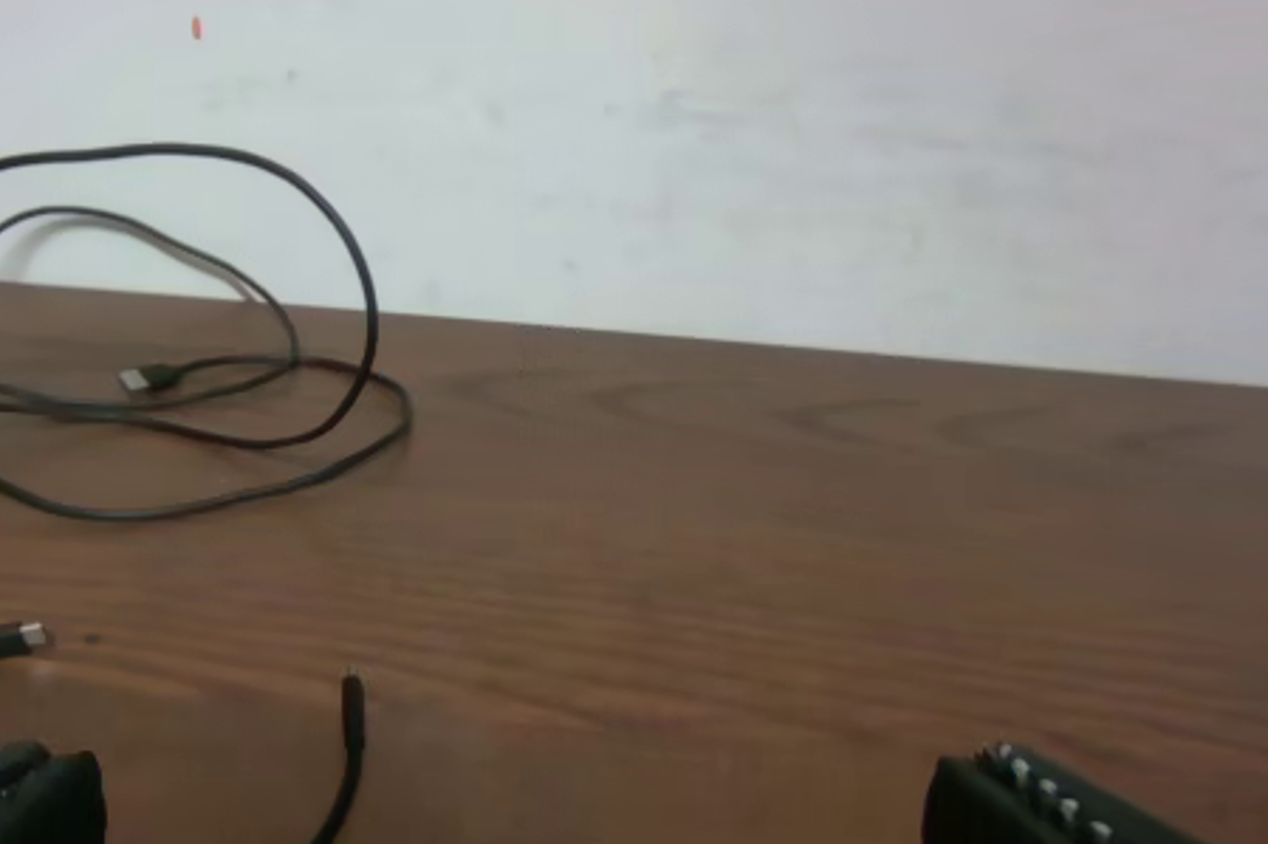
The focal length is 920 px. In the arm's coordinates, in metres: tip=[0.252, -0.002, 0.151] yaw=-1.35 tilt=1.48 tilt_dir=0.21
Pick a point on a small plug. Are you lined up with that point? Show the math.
Small plug: at (15, 639)
Where the gripper would land if it went straight down: below the image
Gap right in the image ≈ -0.167 m
Gap up in the image ≈ 0.182 m
Image right, in the arm's axes = (cos(yaw), sin(yaw)) = (cos(-1.35), sin(-1.35)) = (0.219, -0.976)
Image up, in the arm's axes = (-sin(yaw), cos(yaw)) = (0.976, 0.219)
Move = gap right · image right + gap up · image up = -0.167 · (0.219, -0.976) + 0.182 · (0.976, 0.219) = (0.141, 0.203) m
Target = tip + move = (0.252, -0.002) + (0.141, 0.203) = (0.393, 0.201) m
Distance to move = √(0.141² + 0.203²) = 0.247 m
Lined up (within 0.02 m)? 0.247 ≥ 0.02, so no
